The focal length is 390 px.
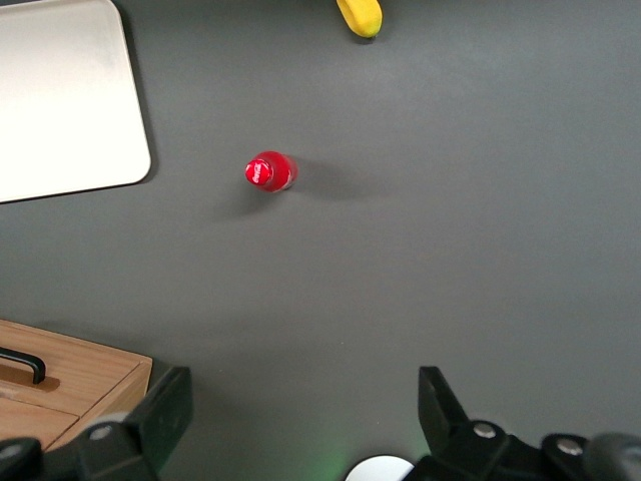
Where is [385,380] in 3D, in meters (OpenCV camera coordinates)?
(0.102, 0.237, 0.656)

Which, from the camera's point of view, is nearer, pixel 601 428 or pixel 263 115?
pixel 263 115

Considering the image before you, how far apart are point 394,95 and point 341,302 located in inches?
13.14

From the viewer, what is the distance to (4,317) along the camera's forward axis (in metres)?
0.634

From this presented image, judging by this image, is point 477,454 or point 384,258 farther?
point 384,258

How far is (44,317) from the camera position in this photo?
0.635 metres

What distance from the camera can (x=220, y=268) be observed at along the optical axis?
2.045 feet

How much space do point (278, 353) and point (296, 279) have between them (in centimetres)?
13.2

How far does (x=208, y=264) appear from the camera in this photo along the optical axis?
62.2cm

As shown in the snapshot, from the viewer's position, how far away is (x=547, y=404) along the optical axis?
0.665 metres

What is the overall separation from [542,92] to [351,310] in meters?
0.449

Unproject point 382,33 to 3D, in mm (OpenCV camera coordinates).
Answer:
(85, -308, 570)

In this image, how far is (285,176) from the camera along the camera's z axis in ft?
1.639

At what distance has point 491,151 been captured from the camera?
1.961 ft

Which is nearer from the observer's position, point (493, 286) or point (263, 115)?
point (263, 115)

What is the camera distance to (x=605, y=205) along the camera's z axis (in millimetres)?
611

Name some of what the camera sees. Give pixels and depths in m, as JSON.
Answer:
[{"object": "cabinet", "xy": [70, 386], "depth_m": 0.538}]

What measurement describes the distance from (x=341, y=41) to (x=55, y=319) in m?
0.640
